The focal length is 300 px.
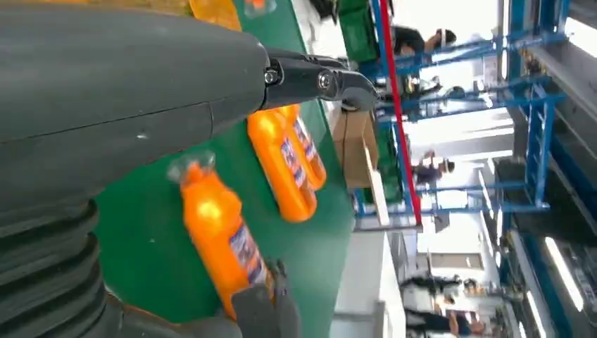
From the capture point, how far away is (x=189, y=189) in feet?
1.207

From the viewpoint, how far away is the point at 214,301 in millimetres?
444

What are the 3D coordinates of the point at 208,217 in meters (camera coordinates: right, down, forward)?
(-0.115, 0.056, 0.362)

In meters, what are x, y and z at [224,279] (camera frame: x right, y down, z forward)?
(-0.099, 0.137, 0.380)

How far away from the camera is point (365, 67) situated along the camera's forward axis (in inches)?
100.90

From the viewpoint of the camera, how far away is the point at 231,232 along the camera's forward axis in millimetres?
376

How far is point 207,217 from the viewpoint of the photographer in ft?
1.188

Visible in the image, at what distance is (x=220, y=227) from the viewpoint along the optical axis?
367mm

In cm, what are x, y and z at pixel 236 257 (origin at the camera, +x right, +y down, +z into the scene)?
(-8.4, 10.9, 38.1)

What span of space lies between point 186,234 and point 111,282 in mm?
111

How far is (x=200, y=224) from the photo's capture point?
0.363 metres

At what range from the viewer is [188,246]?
16.08 inches

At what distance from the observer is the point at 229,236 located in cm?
37.5
